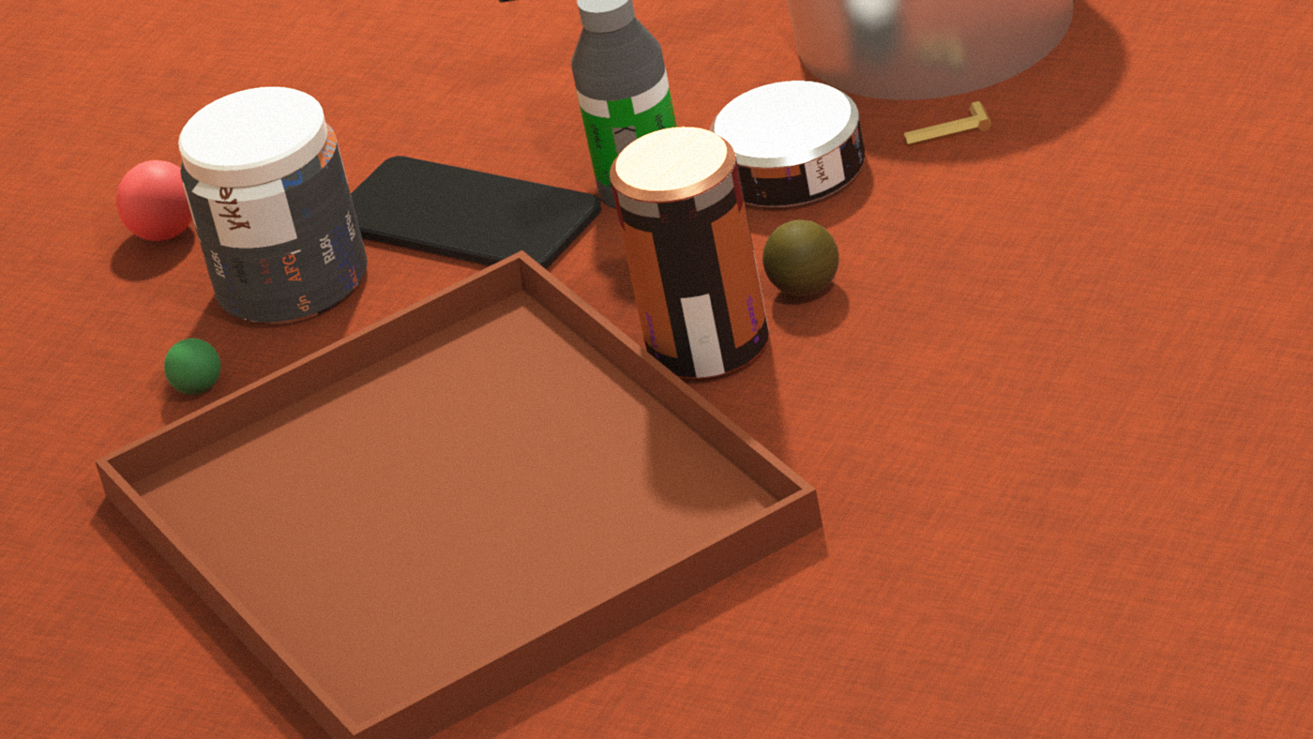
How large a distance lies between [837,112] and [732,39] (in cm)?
16.7

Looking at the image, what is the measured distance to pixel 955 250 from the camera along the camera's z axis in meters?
2.16

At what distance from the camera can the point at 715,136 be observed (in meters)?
2.07

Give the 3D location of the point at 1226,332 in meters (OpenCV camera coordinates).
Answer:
(0.295, -0.019, 2.063)

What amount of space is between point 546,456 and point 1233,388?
0.35 m

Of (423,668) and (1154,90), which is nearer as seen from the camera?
(423,668)

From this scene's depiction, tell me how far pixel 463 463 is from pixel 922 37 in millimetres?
393

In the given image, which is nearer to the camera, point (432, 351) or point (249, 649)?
point (249, 649)

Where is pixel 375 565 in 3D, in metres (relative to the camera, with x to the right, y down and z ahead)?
(-0.142, 0.099, 2.022)

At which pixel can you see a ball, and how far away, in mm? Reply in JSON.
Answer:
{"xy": [154, 201], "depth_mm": 2276}

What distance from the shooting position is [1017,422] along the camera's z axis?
203.2 centimetres

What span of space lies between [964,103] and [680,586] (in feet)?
1.46

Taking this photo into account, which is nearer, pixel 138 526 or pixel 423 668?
pixel 423 668

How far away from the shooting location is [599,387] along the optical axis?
2112 mm

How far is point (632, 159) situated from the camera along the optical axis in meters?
2.06

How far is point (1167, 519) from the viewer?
6.395 ft

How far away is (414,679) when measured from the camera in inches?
76.52

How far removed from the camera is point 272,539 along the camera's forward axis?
6.738 ft
